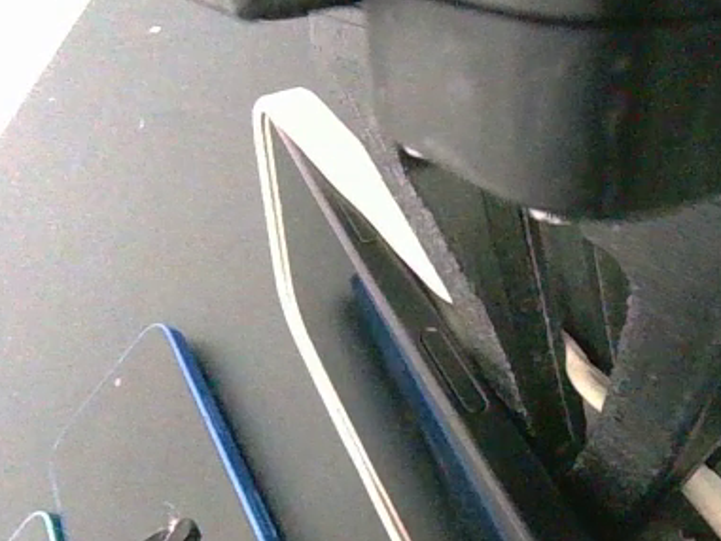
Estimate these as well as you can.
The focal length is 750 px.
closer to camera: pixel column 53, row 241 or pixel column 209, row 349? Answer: pixel column 209, row 349
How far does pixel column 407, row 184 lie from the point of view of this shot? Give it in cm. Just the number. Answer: 8.6
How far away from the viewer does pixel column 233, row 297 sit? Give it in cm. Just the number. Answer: 25.9
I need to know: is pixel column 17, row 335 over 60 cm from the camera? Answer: no
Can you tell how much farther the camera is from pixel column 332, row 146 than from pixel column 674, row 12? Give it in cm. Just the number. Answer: 11.1
